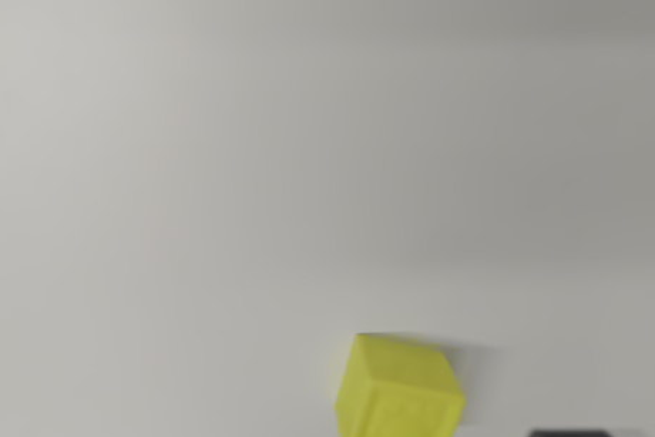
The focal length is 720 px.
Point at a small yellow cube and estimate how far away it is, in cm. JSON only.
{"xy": [400, 403], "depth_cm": 39.3}
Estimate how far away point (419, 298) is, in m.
0.427
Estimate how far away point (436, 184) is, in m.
0.403
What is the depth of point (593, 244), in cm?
41.3
